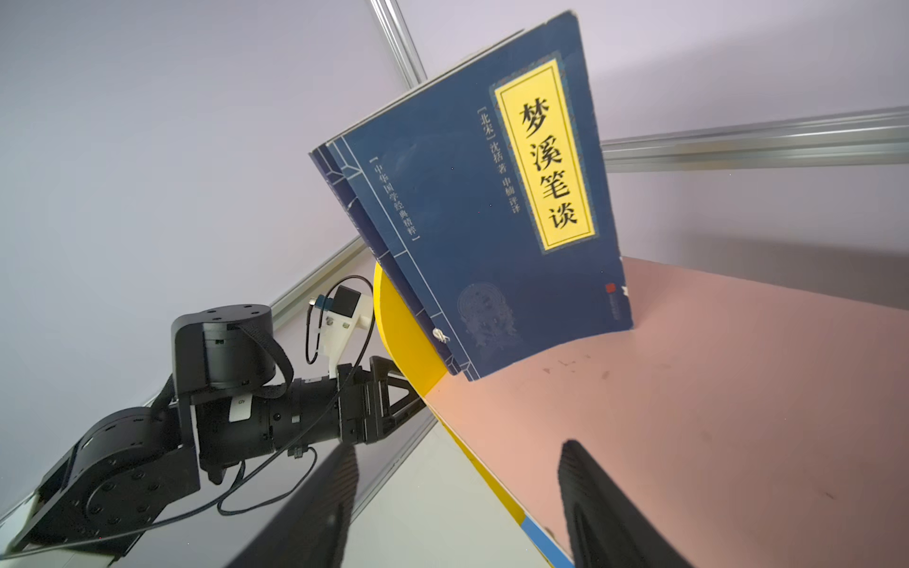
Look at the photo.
Operator: Gripper pointing at the navy book at (465, 178) with under 3.8 centimeters of offset from its axis? (yes/no)
Robot: No.
Operator: Would the navy book at (465, 178) remain out ahead of the end effector after it moves 30 centimeters forward? (yes/no)
Robot: No.
